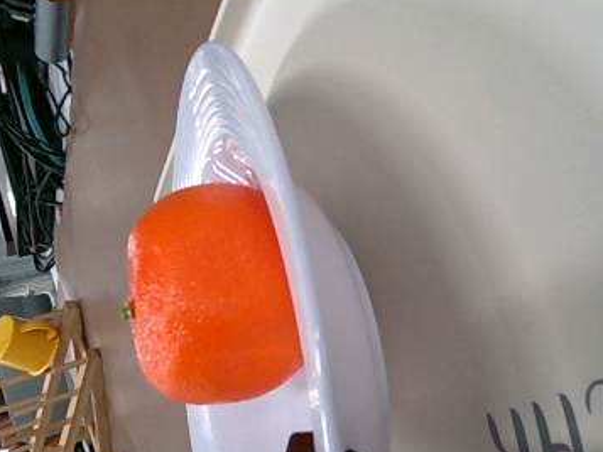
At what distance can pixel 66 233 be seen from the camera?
929mm

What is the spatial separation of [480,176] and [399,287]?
0.059 m

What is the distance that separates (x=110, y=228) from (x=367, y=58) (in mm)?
489

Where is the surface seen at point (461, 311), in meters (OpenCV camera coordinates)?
(0.048, 0.025, 0.190)

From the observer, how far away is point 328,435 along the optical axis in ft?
0.433

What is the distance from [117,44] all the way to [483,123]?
0.377 m

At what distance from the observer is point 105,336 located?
2.712 ft

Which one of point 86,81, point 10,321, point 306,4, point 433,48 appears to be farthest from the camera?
point 10,321

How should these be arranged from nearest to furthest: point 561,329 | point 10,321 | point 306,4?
point 561,329 → point 306,4 → point 10,321

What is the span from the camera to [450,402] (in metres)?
0.203

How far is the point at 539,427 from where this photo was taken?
0.558 feet

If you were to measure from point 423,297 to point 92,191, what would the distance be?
542 millimetres

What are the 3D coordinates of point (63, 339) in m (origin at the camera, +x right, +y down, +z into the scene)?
(-0.334, 0.162, 0.967)

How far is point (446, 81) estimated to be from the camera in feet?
0.572

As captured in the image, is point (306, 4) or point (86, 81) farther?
point (86, 81)

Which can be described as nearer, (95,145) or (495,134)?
(495,134)

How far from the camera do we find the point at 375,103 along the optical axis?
206 mm

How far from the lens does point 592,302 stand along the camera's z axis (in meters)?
0.145

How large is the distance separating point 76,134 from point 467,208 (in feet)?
1.934

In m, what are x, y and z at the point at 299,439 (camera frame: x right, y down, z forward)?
(0.000, 0.051, 0.156)

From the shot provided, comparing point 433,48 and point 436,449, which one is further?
point 436,449

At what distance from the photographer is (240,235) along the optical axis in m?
0.201

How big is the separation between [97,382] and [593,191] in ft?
2.912
